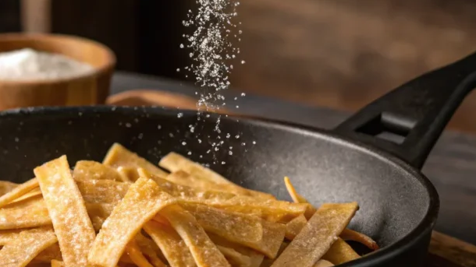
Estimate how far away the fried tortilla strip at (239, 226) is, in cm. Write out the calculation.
Endpoints: (181, 203), (281, 244)
Physical span ≈ 4.7 cm
Apparent span = √((281 - 181)² + (244 - 203)²) = 108 px
Focal length ≈ 1620 px
Depth = focal length × physical span / apparent span = 1620 × 4.7 / 108 = 70.5 cm
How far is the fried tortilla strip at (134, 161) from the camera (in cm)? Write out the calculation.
Endpoints: (107, 152), (167, 174)
Physical span ≈ 3.2 cm
Apparent span = √((167 - 107)² + (174 - 152)²) = 64 px
Depth = focal length × physical span / apparent span = 1620 × 3.2 / 64 = 81.0 cm
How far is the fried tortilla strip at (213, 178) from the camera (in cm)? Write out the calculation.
Endpoints: (169, 153), (272, 199)
Physical span ≈ 5.6 cm
Apparent span = √((272 - 169)² + (199 - 153)²) = 113 px
Depth = focal length × physical span / apparent span = 1620 × 5.6 / 113 = 80.3 cm
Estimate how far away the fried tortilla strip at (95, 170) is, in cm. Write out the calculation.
Endpoints: (72, 174), (121, 177)
Physical span ≈ 2.3 cm
Apparent span = √((121 - 72)² + (177 - 174)²) = 49 px
Depth = focal length × physical span / apparent span = 1620 × 2.3 / 49 = 76.0 cm
